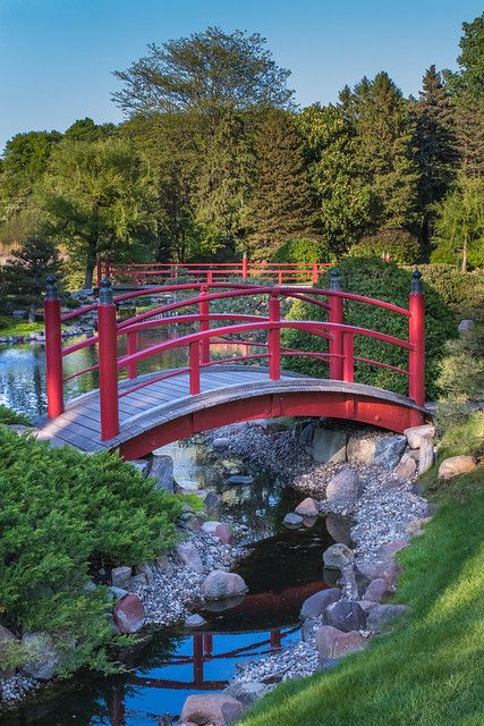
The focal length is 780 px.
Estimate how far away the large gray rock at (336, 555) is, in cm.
768.4
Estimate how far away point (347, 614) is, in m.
5.809
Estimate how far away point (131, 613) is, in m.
6.383
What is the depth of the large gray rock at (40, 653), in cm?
553.5
